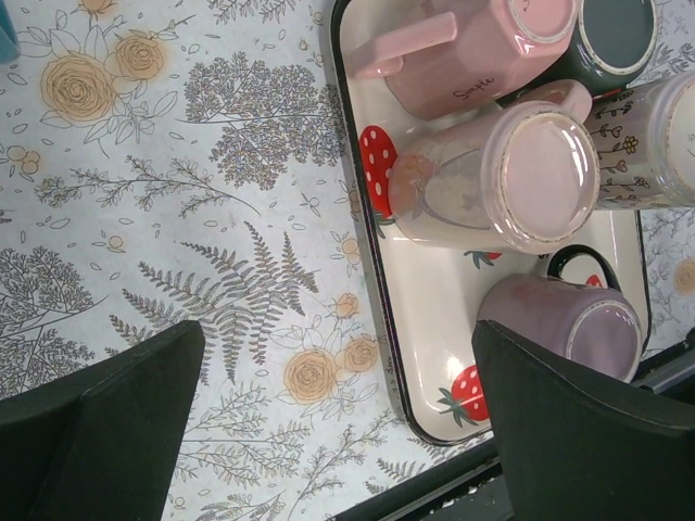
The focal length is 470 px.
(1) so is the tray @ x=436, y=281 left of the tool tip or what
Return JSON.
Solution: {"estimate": false}
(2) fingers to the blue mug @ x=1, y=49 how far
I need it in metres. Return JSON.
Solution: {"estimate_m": 0.193}
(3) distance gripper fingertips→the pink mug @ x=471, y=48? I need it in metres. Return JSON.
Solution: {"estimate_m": 0.193}
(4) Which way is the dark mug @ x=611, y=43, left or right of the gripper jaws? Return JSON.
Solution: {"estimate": "right"}
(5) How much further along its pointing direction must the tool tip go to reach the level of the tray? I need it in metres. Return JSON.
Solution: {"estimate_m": 0.145}
